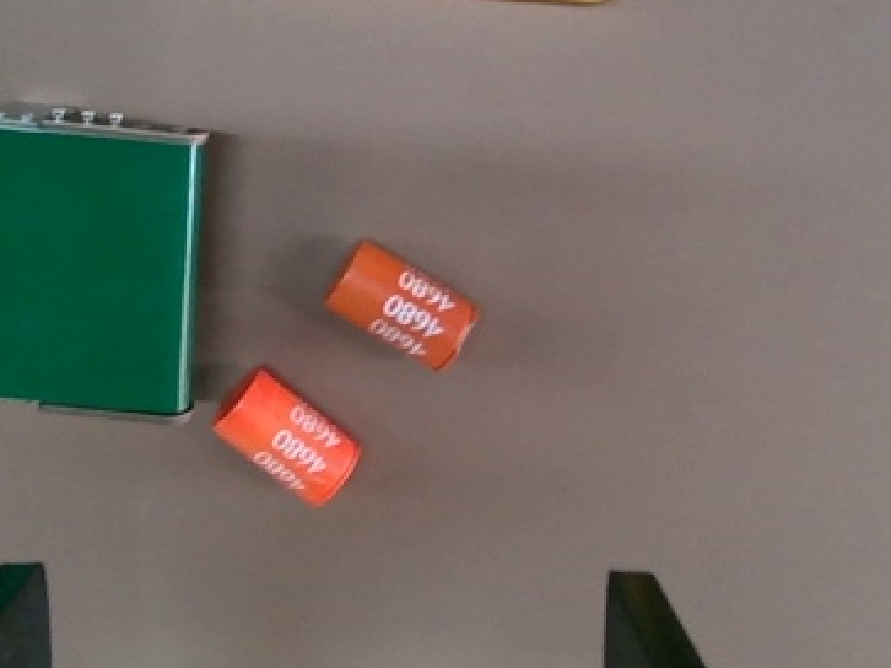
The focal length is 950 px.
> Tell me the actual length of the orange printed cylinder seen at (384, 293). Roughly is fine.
81 millimetres.
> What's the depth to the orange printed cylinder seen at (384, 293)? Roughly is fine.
543 millimetres.
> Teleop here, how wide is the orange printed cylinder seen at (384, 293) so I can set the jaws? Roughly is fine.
44 millimetres.
